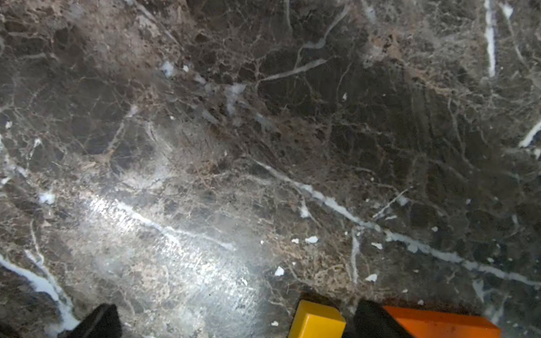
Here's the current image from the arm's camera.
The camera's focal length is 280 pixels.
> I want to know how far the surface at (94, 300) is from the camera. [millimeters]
Looks like 172 millimeters.
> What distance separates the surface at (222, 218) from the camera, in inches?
Close to 7.3 inches.
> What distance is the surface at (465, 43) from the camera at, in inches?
The surface at (465, 43) sits about 8.2 inches away.
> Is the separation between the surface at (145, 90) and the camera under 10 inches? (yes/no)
Yes.
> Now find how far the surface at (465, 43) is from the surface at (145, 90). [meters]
It comes to 0.215 meters.
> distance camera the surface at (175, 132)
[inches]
The depth is 6.7 inches.
